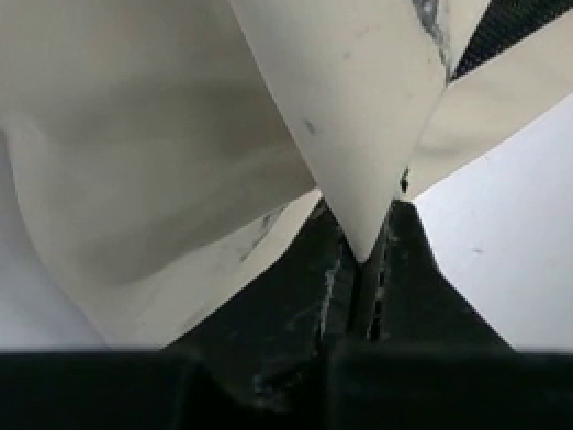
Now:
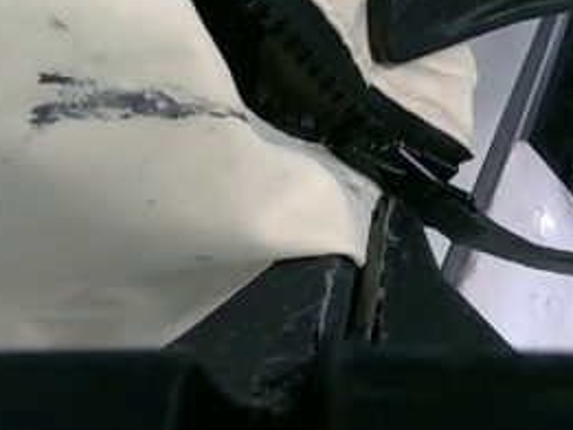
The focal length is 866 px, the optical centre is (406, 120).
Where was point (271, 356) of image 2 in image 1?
on the gripper
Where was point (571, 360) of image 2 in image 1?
on the gripper
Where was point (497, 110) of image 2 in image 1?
out of view
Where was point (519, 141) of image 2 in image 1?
out of view
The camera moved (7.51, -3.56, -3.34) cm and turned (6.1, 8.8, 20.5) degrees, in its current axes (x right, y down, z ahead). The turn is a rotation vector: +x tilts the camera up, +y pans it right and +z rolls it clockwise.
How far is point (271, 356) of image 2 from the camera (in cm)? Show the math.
In image 1: it moves with the camera, so can't triangulate
Estimated depth ≈ 7.9 cm
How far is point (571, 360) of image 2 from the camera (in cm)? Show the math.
In image 1: it moves with the camera, so can't triangulate
Estimated depth ≈ 3.5 cm
